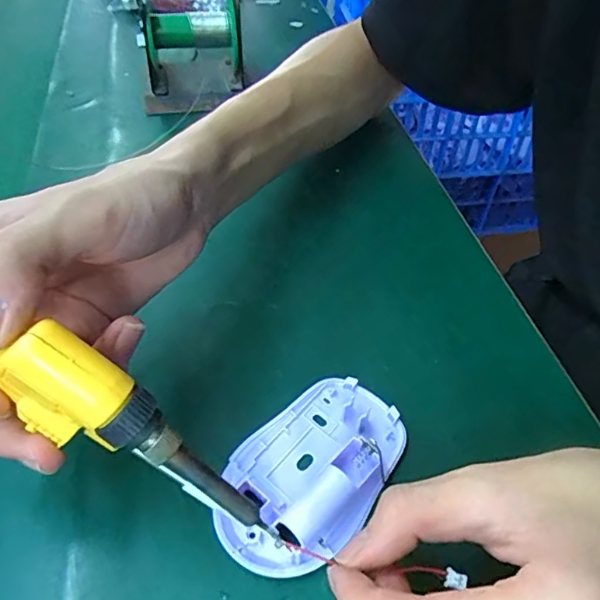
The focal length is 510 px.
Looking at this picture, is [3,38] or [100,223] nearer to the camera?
[100,223]

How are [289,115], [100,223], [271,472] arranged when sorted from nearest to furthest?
[100,223] → [271,472] → [289,115]

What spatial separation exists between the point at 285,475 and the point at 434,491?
0.073 metres

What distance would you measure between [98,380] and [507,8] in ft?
1.036

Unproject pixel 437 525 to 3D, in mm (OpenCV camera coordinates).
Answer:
(50, 81, 188)

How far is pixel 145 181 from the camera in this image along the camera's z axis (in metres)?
0.201

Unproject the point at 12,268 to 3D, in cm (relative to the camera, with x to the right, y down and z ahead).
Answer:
(-8.7, -1.0, 15.8)

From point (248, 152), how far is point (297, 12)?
42.4 cm

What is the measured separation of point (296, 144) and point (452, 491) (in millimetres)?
213

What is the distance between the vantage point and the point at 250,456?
9.55 inches

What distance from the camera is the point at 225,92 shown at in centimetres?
44.4

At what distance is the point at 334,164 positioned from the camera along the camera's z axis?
1.280 ft

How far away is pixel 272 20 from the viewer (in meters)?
0.579

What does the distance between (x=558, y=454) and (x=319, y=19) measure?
1.862 ft

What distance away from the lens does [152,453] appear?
176 mm

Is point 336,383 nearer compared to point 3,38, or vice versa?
point 336,383

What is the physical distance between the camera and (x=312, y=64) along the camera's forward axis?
1.078 feet

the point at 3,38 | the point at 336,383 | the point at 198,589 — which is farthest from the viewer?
the point at 3,38

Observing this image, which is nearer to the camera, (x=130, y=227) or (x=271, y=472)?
(x=130, y=227)

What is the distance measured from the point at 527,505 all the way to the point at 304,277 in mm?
195

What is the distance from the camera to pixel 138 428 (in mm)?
170

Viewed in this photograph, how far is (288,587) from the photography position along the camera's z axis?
21.2 cm

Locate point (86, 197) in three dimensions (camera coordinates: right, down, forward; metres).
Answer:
(-0.073, -0.035, 0.177)
